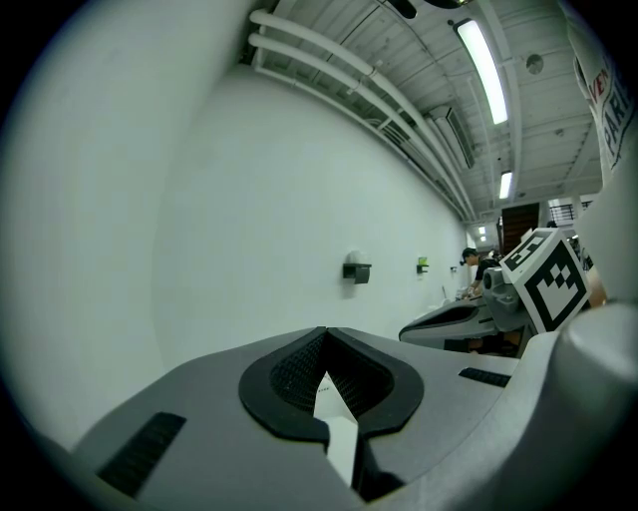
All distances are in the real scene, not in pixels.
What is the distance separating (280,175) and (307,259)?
1.710ft

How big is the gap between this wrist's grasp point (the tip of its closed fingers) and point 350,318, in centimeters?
100.0

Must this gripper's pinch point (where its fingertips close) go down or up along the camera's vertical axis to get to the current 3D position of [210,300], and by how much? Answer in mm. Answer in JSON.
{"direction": "down", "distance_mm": 161}

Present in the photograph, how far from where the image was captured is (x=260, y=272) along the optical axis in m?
0.717

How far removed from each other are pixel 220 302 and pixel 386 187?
1617 mm

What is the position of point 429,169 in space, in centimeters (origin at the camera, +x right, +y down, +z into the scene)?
(166.9, -133.1, 190.3)

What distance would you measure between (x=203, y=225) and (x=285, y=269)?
1.506 feet

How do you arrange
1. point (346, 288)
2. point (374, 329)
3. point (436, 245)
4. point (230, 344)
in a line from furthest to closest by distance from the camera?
point (436, 245) → point (374, 329) → point (346, 288) → point (230, 344)

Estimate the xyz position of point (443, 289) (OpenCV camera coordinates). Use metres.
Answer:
(2.079, 0.628, 2.175)

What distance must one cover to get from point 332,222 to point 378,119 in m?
1.317

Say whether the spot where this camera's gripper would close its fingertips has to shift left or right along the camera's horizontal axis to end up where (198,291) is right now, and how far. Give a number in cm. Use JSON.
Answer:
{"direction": "left", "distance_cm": 56.0}

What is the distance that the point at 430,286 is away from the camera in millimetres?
1828

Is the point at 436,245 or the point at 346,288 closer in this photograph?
the point at 346,288

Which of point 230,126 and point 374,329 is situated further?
point 374,329

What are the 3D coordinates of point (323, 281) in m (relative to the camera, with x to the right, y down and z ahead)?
(0.003, 0.172, 0.910)

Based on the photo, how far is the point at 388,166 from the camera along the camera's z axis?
57.14 inches

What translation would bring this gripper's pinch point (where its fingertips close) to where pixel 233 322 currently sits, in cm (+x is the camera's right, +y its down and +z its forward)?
(-43.2, 27.6, 51.1)

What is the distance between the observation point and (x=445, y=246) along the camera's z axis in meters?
2.345

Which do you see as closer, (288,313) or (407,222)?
(288,313)

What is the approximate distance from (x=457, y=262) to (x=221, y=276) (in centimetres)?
429.9

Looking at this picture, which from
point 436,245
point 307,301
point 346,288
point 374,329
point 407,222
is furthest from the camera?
point 436,245

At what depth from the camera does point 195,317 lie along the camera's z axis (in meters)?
0.529

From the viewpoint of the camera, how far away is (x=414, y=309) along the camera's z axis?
1.532 metres

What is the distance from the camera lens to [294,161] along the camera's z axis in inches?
33.70

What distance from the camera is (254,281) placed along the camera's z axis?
69.7 cm

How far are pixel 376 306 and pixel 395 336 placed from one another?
0.502m

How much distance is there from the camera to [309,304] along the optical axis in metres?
0.848
